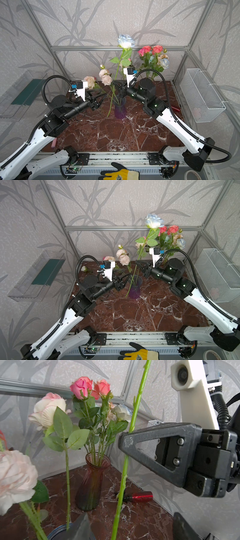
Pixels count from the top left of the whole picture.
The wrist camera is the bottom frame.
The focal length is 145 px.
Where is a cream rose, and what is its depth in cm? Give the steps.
Pixel: (48, 410)
Edge pixels: (34, 423), (60, 397)
Apparent size = sqrt((60 - 34)^2 + (423 - 397)^2) = 37 px
Real size: about 7.7 cm
Depth = focal length * real size / apparent size = 145 * 7.7 / 37 = 30.2 cm
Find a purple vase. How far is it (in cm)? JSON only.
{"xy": [56, 535], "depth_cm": 29.1}
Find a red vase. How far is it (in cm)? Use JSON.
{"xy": [92, 481], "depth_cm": 56.5}
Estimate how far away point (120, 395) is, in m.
0.895
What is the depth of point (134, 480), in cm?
95.1
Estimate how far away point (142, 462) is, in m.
0.149
